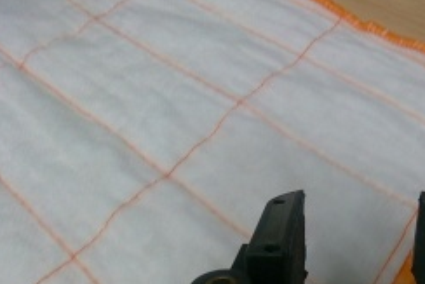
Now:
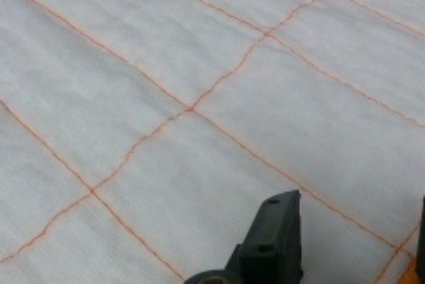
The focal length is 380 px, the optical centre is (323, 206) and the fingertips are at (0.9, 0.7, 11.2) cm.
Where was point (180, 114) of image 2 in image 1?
[157, 182]
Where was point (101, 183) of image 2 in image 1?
[82, 249]
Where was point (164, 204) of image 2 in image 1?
[138, 270]
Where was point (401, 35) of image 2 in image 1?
[364, 101]
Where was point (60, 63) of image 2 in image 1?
[49, 134]
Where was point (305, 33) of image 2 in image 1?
[276, 101]
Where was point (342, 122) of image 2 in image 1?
[305, 188]
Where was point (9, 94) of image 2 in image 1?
[1, 165]
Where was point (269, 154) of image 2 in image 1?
[237, 219]
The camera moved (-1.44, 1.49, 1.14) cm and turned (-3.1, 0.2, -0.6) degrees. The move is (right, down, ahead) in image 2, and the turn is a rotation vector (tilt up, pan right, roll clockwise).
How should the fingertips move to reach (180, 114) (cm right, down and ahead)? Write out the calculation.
In image 1: (157, 182)
Lens distortion: small
With the camera's turn undone = (157, 182) rotated by (3.1, -0.2, 0.6) degrees = (155, 159)
Shift in y = 159 - 114 = 45 px
Pixels from centre = 159 - 206 = -47 px
Depth = (focal length * move down - pixels from centre * move ahead) / shift = (380 * 1.49 - (-47) * 1.14) / 45 = (566.2 - (-53.58)) / 45 = 619.78 / 45 = 13.8 cm
Right of the camera = (x - centre x) * depth / focal length = (180 - 323) * 13.8 / 380 = -5.2 cm
Down from the camera = (y - centre y) * depth / focal length = (114 - 206) * 13.8 / 380 = -3.3 cm
From the fingertips = (right, down, depth) - fingertips = (-5.2, -3.3, 13.8) - (0.9, 0.7, 11.2) = (-6.1, -4.0, 2.6) cm
Between the fingers? no
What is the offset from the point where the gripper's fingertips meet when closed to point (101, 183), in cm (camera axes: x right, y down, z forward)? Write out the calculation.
In image 1: (82, 249)
Lens distortion: small
With the camera's turn undone = (82, 249) rotated by (3.1, -0.2, 0.6) degrees = (81, 226)
Shift in y = 226 - 183 = 43 px
Pixels from centre = 226 - 206 = 20 px
Depth = (focal length * move down - pixels from centre * move ahead) / shift = (380 * 1.49 - 20 * 1.14) / 43 = (566.2 - 22.8) / 43 = 543.4 / 43 = 12.6 cm
Right of the camera = (x - centre x) * depth / focal length = (101 - 323) * 12.6 / 380 = -7.4 cm
Down from the camera = (y - centre y) * depth / focal length = (183 - 206) * 12.6 / 380 = -0.8 cm
From the fingertips = (right, down, depth) - fingertips = (-7.4, -0.8, 12.6) - (0.9, 0.7, 11.2) = (-8.3, -1.5, 1.4) cm
Between the fingers? no
